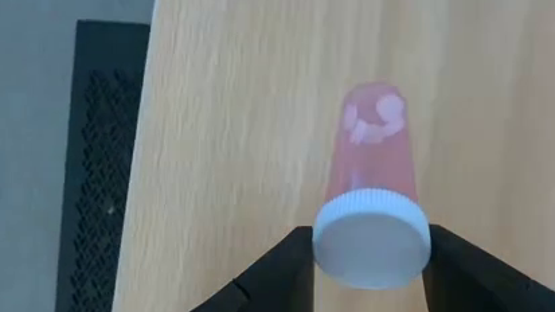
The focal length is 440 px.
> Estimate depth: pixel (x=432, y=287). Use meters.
Estimated at 0.092 meters.
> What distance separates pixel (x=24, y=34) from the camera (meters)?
Approximately 1.299 meters.
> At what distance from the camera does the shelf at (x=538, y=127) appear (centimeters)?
15.9 centimeters, roughly.
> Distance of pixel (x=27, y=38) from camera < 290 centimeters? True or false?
true
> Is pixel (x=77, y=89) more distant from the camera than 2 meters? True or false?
false
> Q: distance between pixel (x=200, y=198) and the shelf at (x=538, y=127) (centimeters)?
~13.7 centimeters
